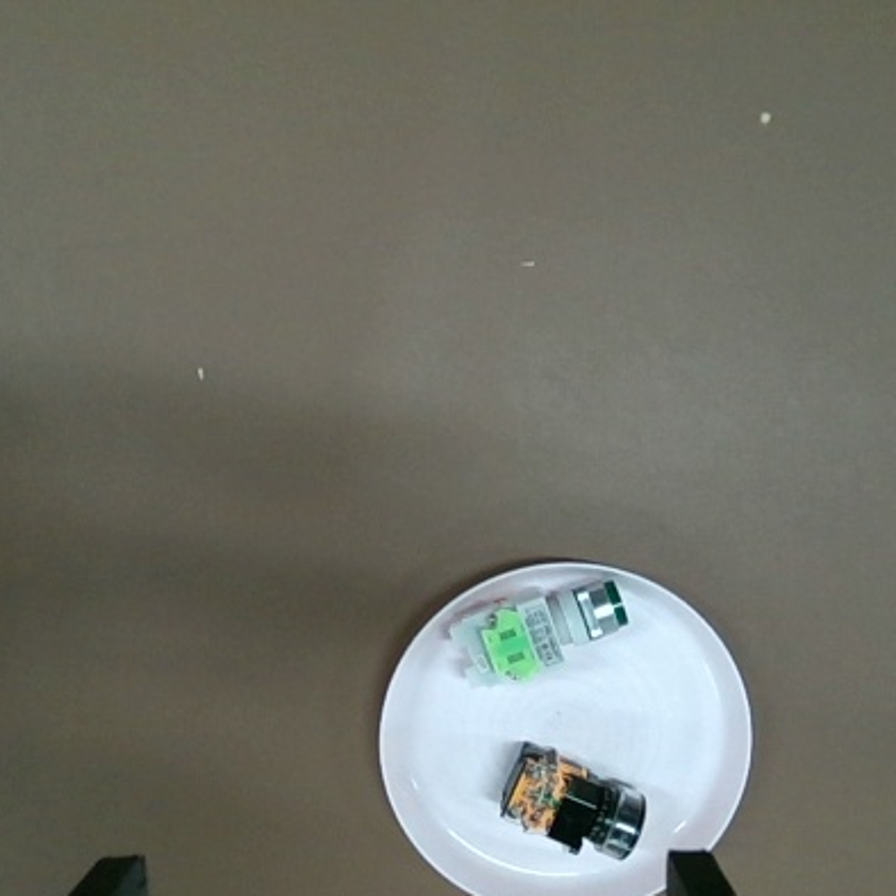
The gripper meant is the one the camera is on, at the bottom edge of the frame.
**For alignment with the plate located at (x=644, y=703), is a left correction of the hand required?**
no

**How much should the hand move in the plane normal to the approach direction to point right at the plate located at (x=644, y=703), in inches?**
Shift 4 in right and 2 in down.

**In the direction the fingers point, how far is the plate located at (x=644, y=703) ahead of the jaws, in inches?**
Estimated 11 in.

